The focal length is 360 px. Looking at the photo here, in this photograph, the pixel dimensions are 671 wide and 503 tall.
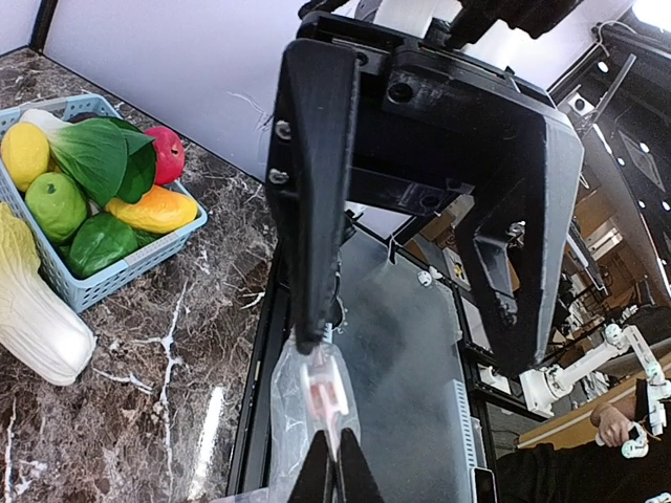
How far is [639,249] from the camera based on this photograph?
11.365ft

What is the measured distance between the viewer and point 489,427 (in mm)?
692

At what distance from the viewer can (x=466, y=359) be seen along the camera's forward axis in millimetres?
798

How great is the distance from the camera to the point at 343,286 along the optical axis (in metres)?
0.682

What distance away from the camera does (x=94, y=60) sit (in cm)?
60.0

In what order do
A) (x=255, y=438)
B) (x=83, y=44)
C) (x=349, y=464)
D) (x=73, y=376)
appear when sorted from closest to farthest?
(x=349, y=464) < (x=73, y=376) < (x=255, y=438) < (x=83, y=44)

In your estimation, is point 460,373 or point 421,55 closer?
point 421,55

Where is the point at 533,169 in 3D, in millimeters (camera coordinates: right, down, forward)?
(65, -27, 99)

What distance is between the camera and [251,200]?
0.670m

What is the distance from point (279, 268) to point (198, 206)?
7.71 inches

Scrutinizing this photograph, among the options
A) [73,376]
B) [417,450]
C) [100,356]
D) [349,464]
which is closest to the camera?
[349,464]

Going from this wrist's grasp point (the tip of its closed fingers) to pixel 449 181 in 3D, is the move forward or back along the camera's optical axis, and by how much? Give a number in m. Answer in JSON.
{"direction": "forward", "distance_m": 0.046}

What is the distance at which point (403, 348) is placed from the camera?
2.226ft

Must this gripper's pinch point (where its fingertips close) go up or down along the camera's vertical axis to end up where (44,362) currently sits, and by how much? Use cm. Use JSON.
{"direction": "down", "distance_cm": 4.3}

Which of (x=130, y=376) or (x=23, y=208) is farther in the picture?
(x=130, y=376)

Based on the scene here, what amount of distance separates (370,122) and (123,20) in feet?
2.449

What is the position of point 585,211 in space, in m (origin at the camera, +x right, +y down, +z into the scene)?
(3.356, -0.544, 3.803)

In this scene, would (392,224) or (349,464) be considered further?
(392,224)

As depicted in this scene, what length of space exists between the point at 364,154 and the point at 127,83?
0.752 metres

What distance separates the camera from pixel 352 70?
8.8cm

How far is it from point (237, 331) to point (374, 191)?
38.2cm

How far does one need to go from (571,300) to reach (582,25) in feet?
12.652

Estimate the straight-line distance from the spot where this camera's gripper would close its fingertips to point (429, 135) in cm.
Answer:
10.7

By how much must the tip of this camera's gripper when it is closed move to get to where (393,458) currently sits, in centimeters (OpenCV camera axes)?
(10.2, 26.4, 39.7)

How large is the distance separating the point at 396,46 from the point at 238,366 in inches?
16.49

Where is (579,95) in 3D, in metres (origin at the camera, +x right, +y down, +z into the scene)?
(0.534, -0.332, 0.578)

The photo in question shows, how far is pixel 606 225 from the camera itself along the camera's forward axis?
12.144ft
